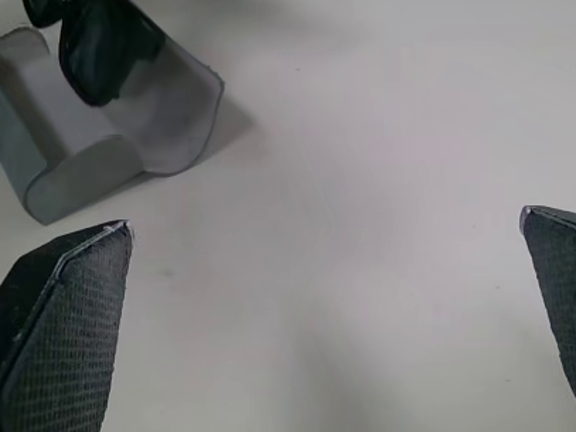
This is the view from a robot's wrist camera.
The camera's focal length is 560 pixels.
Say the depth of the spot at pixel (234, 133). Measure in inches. 12.3 inches.
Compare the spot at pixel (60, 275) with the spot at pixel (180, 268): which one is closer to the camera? The spot at pixel (60, 275).
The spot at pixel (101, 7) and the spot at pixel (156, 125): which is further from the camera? The spot at pixel (156, 125).
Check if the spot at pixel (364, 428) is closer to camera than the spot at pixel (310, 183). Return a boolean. True
